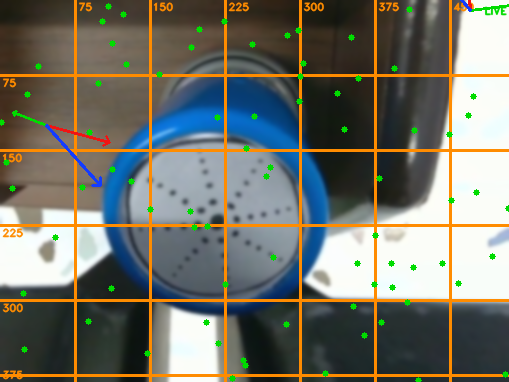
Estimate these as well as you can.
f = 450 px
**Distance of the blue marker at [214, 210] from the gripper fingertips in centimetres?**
10 cm

